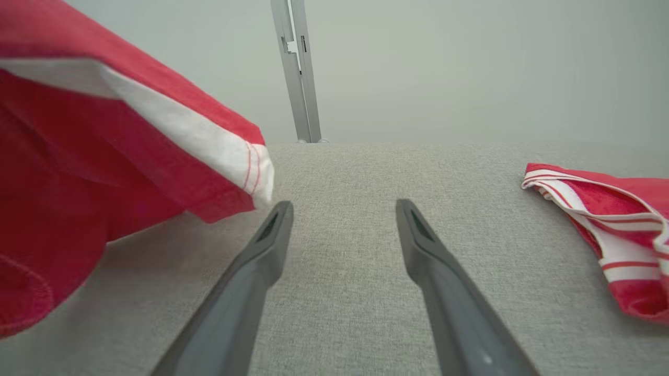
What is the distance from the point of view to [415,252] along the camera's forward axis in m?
0.083

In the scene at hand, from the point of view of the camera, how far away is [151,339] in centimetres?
17.6

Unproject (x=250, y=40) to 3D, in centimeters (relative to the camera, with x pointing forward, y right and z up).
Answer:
(63.4, -20.6, 36.4)

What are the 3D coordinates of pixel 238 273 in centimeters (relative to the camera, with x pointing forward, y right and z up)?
(7.2, -2.7, -2.4)

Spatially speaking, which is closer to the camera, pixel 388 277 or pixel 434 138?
pixel 388 277

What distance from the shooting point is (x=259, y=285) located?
0.244ft

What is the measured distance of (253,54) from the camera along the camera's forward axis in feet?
2.140

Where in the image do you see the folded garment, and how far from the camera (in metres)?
[616, 235], 0.183 metres

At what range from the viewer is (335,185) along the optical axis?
298 mm

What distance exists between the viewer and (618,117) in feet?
1.832

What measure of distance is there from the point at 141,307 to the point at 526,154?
0.445 m

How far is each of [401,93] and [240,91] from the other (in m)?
0.434

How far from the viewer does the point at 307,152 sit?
38.8cm

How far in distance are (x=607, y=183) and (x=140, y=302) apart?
417 millimetres

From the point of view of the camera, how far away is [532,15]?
0.496 m

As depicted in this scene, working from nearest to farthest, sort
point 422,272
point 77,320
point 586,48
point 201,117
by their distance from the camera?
point 422,272, point 201,117, point 77,320, point 586,48

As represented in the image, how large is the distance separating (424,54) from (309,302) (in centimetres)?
59.1

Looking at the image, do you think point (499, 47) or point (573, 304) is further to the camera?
point (499, 47)
